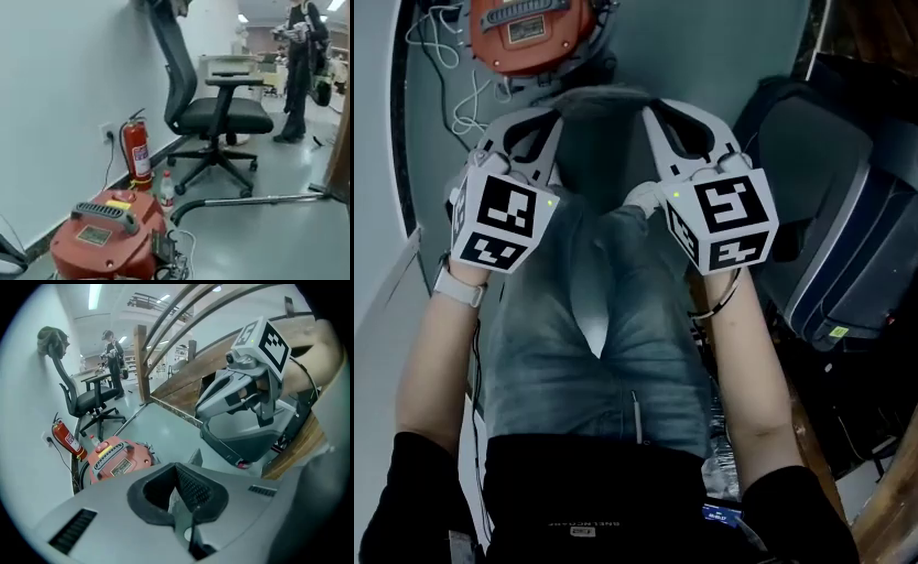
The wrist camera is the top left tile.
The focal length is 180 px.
The fire extinguisher @ (139, 152) appears at a camera distance of 1081 millimetres.
The spot at (201, 221) appears at a camera distance of 920 millimetres.
The spot at (82, 58) appears at a camera distance of 825 millimetres.
The spot at (201, 206) appears at a camera distance of 1031 millimetres.
The spot at (254, 40) appears at a camera distance of 3415 millimetres.
The spot at (21, 195) appears at a camera distance of 582 millimetres.
From the lens, the spot at (208, 169) is about 1397 millimetres away.
The depth of the spot at (156, 278) is 291 millimetres.
